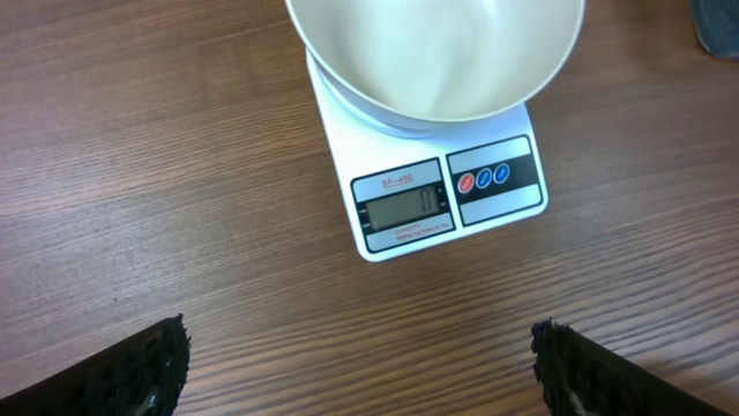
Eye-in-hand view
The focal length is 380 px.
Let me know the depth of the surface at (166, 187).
It's about 27.3 cm away.
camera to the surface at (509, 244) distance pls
Roughly 29.8 cm.
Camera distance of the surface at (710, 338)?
Close to 31.0 cm.
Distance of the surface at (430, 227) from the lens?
About 27.4 cm.
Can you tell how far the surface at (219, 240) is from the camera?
I'd estimate 27.4 cm.
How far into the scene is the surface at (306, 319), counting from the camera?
Maybe 27.6 cm.
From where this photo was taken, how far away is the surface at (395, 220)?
Looks like 27.0 cm.
